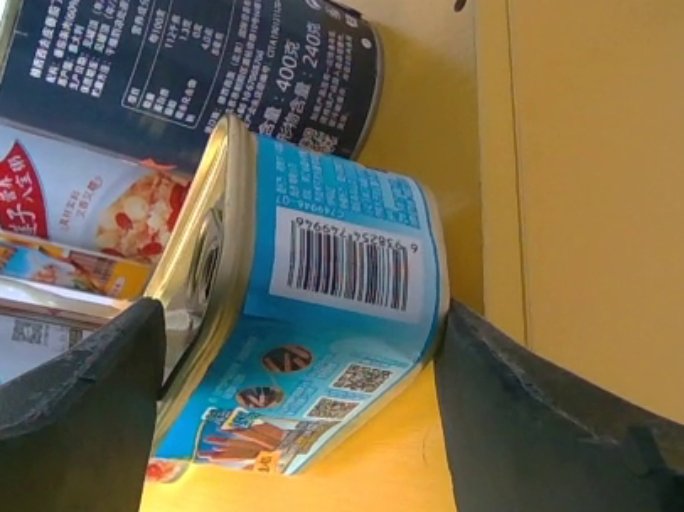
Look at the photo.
### Would pulling the dark can seen at (140, 32) toward the steel can seen at (300, 282) mean dragging it to the right in the image?
Options: no | yes
yes

### If the camera swivels sideways, in which direction, left or right, does the dark can seen at (140, 32) get centred before it is lost?
Options: left | right
left

